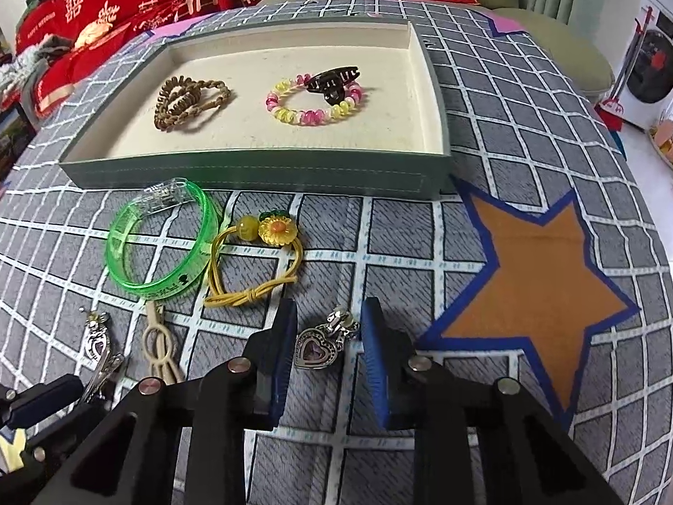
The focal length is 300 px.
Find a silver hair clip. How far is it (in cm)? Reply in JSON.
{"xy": [317, 348], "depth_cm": 12.4}
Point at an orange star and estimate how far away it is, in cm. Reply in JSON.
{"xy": [539, 297], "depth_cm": 12.6}
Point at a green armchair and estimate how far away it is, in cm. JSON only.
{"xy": [544, 29], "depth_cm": 51.5}
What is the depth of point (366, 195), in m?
0.167
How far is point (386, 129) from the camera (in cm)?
19.4
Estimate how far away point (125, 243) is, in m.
0.163
